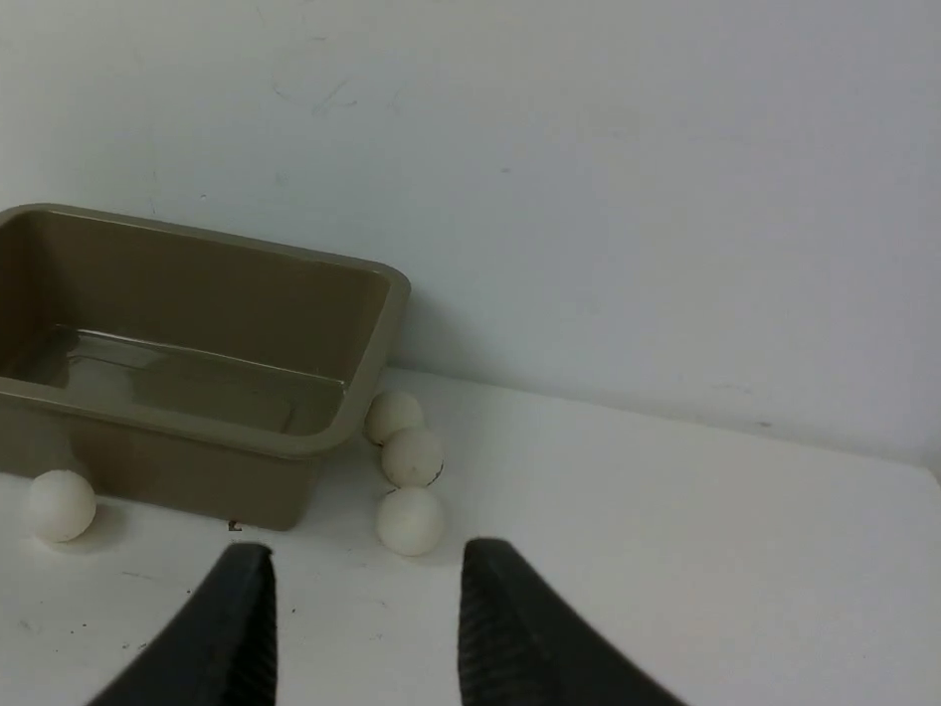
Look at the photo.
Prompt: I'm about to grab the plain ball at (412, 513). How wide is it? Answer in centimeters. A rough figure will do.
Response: Approximately 4 centimeters

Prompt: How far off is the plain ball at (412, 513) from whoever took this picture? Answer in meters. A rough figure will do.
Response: Approximately 0.51 meters

